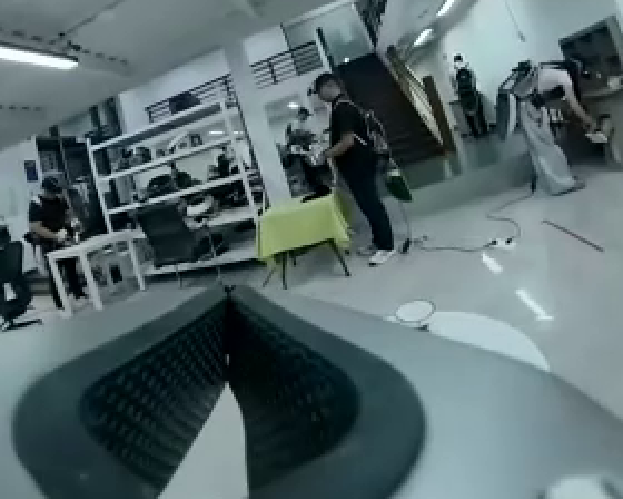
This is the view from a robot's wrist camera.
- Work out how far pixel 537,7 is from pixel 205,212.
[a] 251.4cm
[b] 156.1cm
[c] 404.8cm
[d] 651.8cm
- c
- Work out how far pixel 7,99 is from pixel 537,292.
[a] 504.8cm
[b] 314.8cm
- a
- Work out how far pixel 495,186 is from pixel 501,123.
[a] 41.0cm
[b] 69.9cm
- b
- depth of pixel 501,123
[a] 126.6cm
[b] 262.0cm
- b
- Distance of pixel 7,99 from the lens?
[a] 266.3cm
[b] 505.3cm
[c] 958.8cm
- a
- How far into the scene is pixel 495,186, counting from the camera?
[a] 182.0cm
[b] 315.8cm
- b
